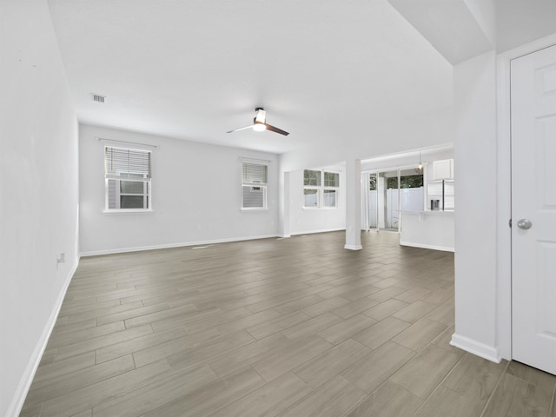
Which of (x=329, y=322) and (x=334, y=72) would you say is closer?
(x=329, y=322)

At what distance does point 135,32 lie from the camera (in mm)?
2303

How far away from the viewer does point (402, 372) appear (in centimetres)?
150

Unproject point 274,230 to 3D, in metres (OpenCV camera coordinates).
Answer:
(-0.13, 0.71, 7.92)

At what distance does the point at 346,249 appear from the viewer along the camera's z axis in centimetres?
562

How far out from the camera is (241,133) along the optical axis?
18.0ft

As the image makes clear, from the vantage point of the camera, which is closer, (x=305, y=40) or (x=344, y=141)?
(x=305, y=40)

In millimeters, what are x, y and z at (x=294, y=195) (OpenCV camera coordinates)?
(579, -431, 8414)

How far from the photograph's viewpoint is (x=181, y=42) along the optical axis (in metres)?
2.44

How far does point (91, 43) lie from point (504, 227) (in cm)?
389

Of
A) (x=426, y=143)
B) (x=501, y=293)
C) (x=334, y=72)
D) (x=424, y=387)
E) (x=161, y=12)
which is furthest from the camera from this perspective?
(x=426, y=143)

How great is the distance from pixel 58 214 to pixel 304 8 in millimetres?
3038

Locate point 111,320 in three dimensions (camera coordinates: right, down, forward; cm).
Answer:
(-150, 101, 222)

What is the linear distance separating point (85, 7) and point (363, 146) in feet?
16.0

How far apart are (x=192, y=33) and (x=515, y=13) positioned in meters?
2.47

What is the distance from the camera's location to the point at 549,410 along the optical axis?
122 centimetres

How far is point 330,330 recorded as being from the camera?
78.7 inches

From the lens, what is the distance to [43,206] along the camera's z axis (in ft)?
6.31

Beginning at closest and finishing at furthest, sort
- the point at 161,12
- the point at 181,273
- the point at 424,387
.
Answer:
the point at 424,387, the point at 161,12, the point at 181,273

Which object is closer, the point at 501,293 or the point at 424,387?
the point at 424,387

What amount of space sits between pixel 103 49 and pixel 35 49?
1.05m

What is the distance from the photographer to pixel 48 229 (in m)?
2.06

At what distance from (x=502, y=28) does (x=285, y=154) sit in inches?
242
